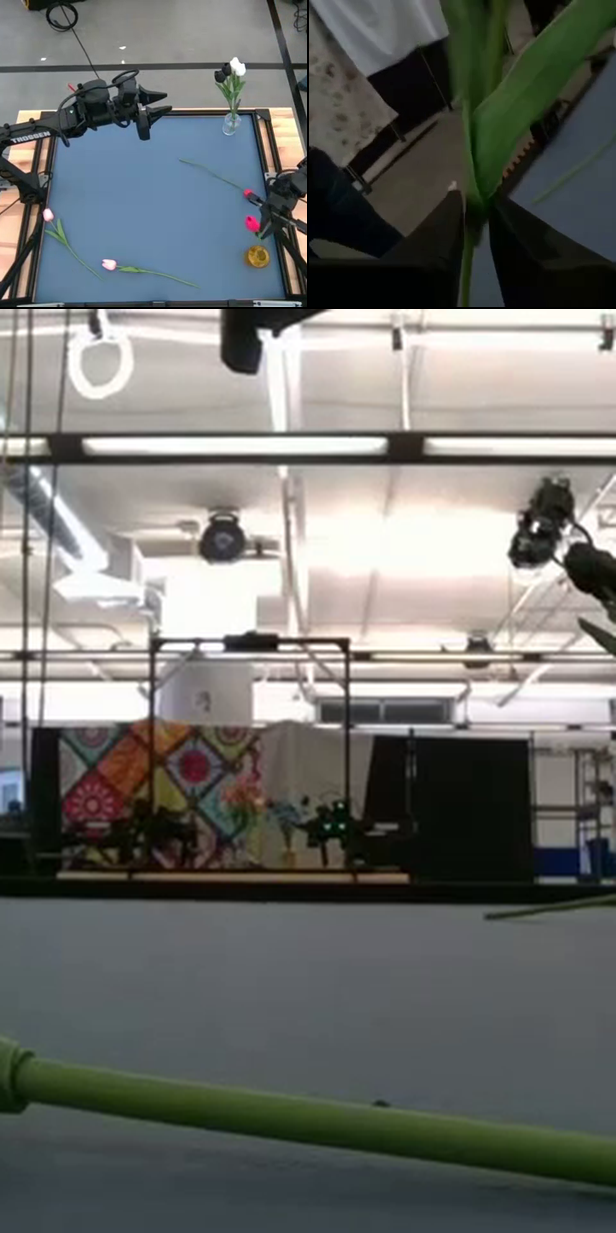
what's the real distance the spot at pixel x=344, y=64 to the broad leaf at x=542, y=85
(in centimeters) Digits only. 214
how much deeper in the frame is the spot at pixel x=364, y=175 than the broad leaf at x=542, y=85
(in centimeters) Digits only. 218
How far off is the spot at pixel x=344, y=64 from whoever took this picture in centimeters? Digits only. 195
how far the spot at pixel x=405, y=91 from the spot at pixel x=364, y=175
(in centimeters) Digits only. 78
Could you figure out which of the spot at pixel x=405, y=91 and the spot at pixel x=585, y=210 is farther away? spot at pixel x=405, y=91
How far off is the spot at pixel x=585, y=210 from the spot at pixel x=382, y=51 in centimeters? Digits only. 207
Identify whichever of the spot at pixel x=609, y=103 and the spot at pixel x=382, y=51 lies farther from the camera. spot at pixel x=382, y=51
